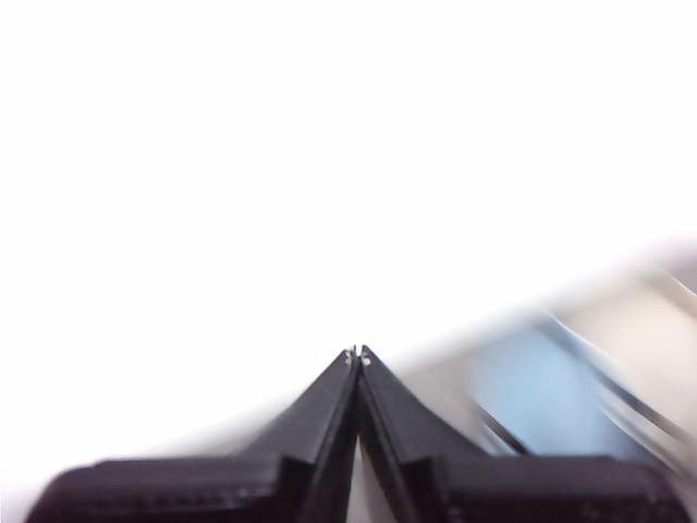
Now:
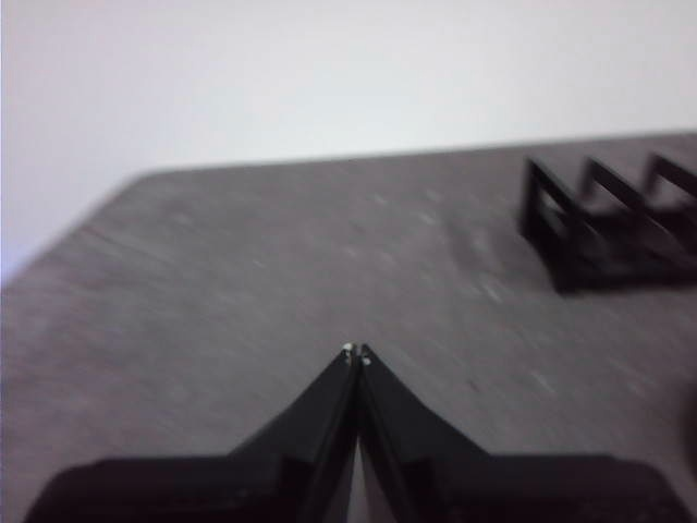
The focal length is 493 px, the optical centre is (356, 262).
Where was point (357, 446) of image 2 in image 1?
on the gripper
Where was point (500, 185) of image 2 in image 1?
hidden
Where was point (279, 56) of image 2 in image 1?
[111, 360]
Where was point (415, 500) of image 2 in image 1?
on the gripper
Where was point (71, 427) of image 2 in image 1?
out of view
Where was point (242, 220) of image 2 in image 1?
out of view
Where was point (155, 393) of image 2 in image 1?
out of view
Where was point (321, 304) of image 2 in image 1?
out of view
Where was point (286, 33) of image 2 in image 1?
[114, 341]
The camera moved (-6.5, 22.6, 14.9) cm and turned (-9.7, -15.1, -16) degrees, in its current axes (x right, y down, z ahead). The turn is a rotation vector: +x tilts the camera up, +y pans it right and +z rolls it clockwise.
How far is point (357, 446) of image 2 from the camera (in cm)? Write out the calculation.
Match in image 1: it moves with the camera, so can't triangulate
Depth: about 12.7 cm
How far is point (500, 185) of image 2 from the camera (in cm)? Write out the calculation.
Match in image 1: hidden, so can't triangulate
Depth: about 61.5 cm
